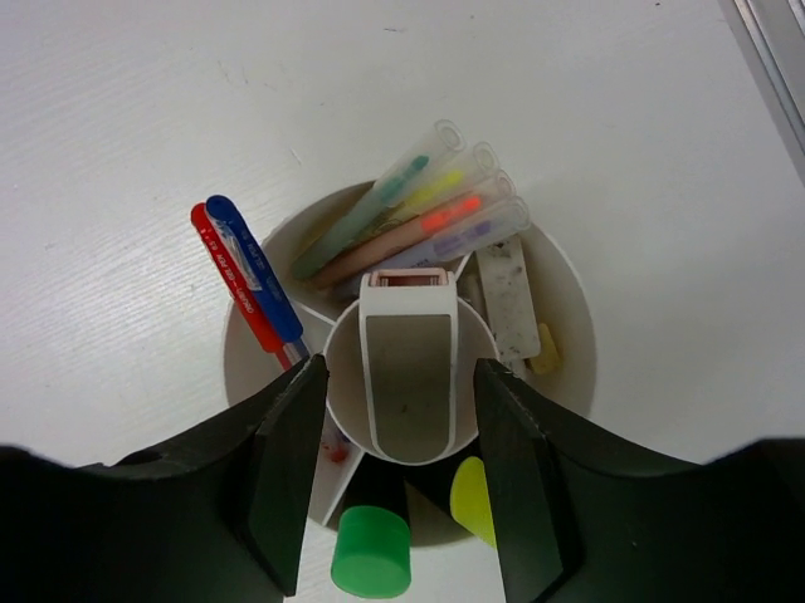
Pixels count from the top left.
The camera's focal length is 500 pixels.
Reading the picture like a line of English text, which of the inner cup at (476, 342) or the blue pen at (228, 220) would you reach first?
the blue pen
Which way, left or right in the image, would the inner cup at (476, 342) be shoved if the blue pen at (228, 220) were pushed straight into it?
right
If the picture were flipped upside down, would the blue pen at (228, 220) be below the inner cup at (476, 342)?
yes
